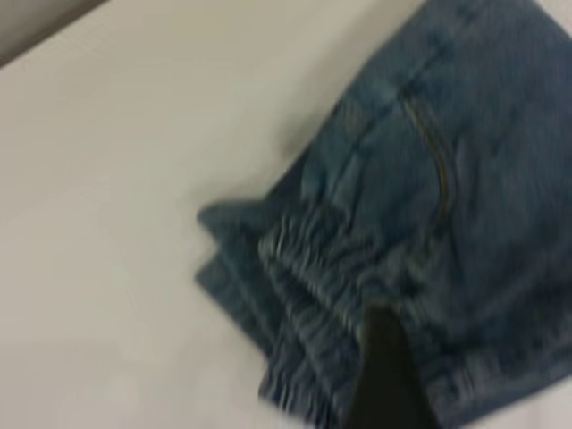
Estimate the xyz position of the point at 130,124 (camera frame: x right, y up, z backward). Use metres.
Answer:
(-0.104, 0.062, -0.355)

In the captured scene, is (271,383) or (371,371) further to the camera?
(271,383)

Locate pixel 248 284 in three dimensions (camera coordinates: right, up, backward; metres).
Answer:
(-0.026, -0.040, -0.338)

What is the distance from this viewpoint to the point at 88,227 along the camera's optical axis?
354 mm

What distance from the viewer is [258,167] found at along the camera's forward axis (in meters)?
0.347

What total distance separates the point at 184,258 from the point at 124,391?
0.091m

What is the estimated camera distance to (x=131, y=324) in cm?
34.6

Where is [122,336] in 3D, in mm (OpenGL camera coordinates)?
(-106, -73, -346)

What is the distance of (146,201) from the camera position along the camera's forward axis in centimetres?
35.0

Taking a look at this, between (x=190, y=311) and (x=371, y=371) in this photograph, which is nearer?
(x=371, y=371)

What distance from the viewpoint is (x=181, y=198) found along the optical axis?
0.348 metres

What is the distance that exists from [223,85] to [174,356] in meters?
0.175

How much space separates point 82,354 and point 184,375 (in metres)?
0.066

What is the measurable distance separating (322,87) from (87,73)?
15.3 centimetres

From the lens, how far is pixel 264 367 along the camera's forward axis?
34.1 centimetres

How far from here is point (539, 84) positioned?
1.020 ft

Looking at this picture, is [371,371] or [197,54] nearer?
[371,371]

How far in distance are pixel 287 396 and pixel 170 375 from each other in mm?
75

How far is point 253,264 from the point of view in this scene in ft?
1.105

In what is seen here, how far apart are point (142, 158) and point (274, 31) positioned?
11.8 centimetres

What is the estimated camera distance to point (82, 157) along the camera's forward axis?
1.170 ft
